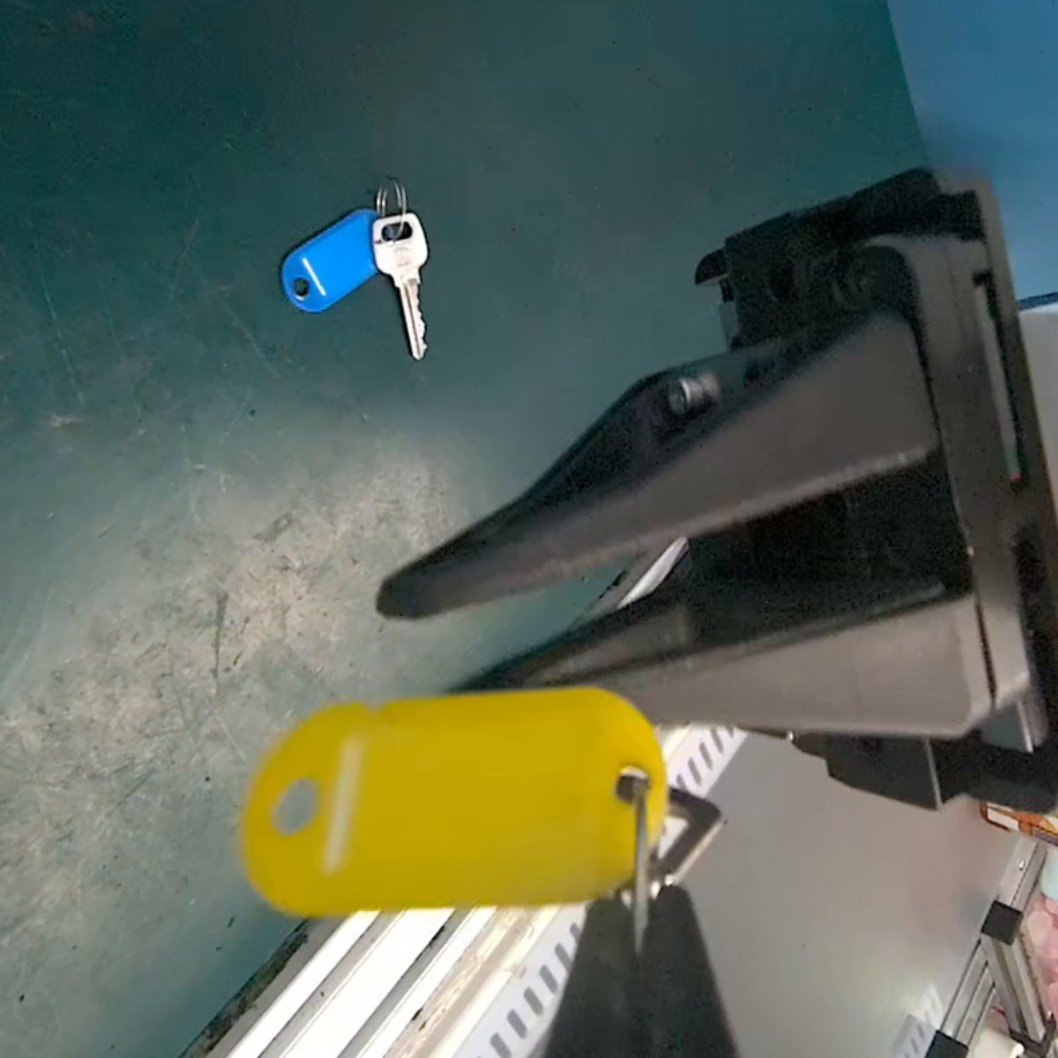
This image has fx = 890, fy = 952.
length (the yellow tag) (centimeters): 5.6
nearer the camera, the blue-tagged key or the yellow tag: yellow tag
3D distance between the yellow tag near (453, 803) and the blue-tagged key near (356, 262) (centimeters): 25.7
